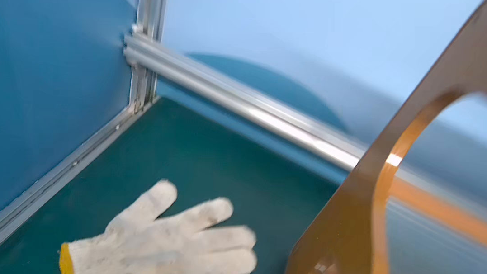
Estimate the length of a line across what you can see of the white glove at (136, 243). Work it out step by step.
True size ≈ 18.7 cm
Edge pixels: (73, 241), (251, 248)
Size in the image = √((251 − 73)² + (248 − 241)²) = 178 px
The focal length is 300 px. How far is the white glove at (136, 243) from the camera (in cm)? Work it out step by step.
Depth = focal length × true size / size in the image = 300 × 18.7 / 178 = 31.5 cm
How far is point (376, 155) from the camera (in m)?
0.24
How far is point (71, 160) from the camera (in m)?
0.38
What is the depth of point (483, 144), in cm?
40.6
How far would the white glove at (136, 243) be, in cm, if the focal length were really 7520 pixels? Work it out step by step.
Depth = focal length × true size / size in the image = 7520 × 18.7 / 178 = 790.0 cm
